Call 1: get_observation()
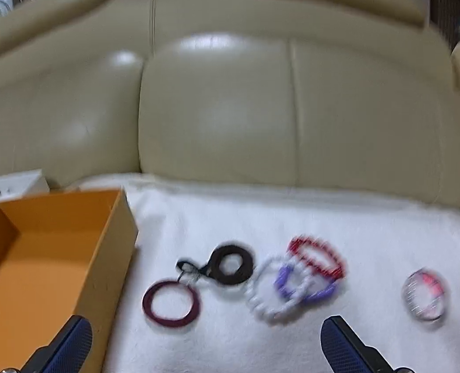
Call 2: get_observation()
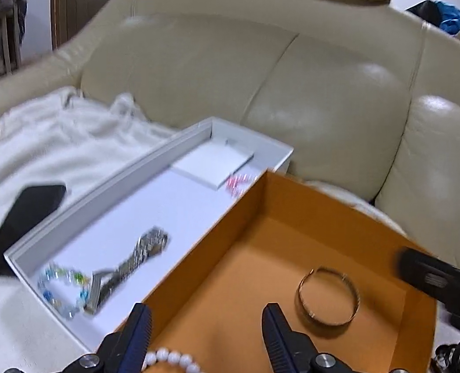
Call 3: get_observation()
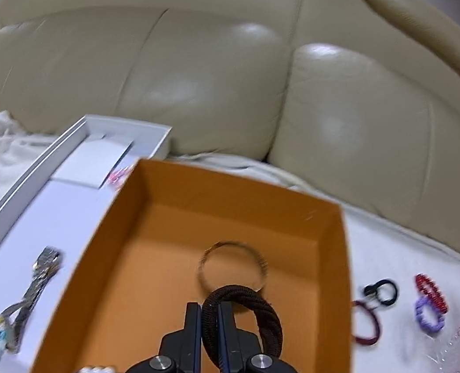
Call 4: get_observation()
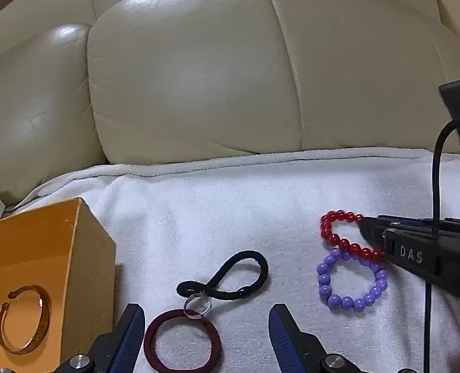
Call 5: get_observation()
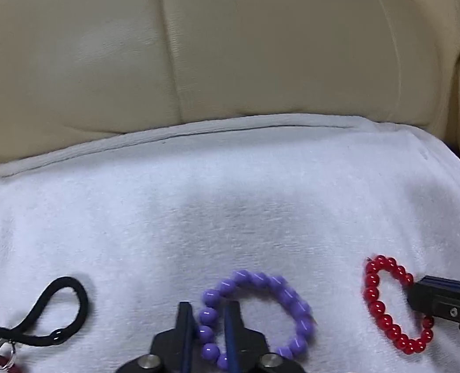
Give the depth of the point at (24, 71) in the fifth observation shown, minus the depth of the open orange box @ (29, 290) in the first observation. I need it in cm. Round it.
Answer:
-3 cm
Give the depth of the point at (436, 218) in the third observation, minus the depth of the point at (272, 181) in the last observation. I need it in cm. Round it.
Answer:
17 cm
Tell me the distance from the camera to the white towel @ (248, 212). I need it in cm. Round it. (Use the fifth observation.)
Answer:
17 cm
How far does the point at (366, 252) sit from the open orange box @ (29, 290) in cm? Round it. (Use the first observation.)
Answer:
37 cm
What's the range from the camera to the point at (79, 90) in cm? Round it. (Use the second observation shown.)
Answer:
58 cm
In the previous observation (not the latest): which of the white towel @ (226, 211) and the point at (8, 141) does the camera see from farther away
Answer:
the point at (8, 141)
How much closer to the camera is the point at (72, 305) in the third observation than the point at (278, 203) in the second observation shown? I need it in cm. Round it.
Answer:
13 cm
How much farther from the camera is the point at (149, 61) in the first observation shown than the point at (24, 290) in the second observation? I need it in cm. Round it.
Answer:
26 cm
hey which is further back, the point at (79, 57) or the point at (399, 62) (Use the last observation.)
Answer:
the point at (399, 62)
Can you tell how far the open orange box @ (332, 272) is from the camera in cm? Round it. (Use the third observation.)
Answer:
22 cm
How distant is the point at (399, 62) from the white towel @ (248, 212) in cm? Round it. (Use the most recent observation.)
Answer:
29 cm
